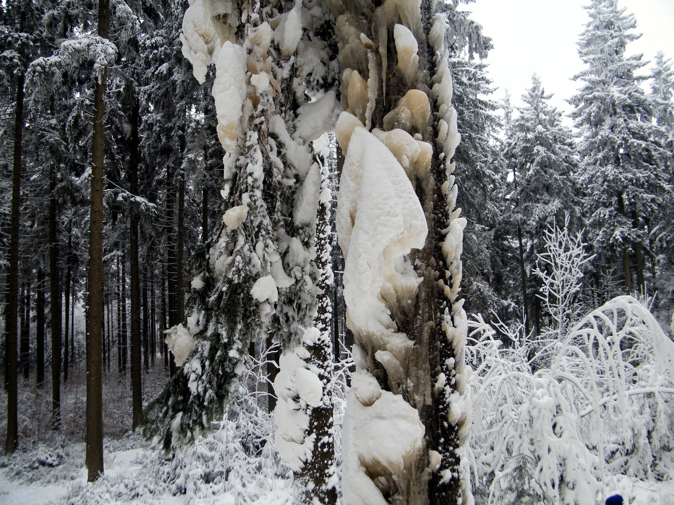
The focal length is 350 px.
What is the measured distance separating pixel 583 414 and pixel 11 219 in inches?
533

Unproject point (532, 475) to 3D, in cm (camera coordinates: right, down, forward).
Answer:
(187, 213, 333)

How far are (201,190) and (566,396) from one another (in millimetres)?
11683

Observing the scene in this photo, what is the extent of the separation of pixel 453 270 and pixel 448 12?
10.7 meters

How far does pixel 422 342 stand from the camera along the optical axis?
94 cm

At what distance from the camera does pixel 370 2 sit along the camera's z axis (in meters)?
1.13

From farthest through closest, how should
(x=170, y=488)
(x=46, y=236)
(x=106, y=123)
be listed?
(x=46, y=236) → (x=106, y=123) → (x=170, y=488)

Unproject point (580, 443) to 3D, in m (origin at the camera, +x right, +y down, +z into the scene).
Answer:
(2.09, 1.64, 3.00)

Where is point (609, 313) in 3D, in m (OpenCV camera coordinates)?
(7.23, 1.62, 9.27)

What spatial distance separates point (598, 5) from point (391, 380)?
77.4ft

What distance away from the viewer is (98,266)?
7.86 metres

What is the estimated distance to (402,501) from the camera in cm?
87

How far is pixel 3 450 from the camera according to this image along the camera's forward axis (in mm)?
9805

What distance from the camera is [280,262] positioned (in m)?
1.33

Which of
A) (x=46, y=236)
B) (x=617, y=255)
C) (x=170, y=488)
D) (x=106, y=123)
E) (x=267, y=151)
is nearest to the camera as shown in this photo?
(x=267, y=151)

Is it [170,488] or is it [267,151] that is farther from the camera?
[170,488]

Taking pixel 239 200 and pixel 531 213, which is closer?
pixel 239 200

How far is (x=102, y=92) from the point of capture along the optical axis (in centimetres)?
789

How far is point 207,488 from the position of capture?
6699 mm

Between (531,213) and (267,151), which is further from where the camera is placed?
(531,213)

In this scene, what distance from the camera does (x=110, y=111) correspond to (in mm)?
10492

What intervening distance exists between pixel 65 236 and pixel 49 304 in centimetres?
875

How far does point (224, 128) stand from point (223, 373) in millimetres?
878
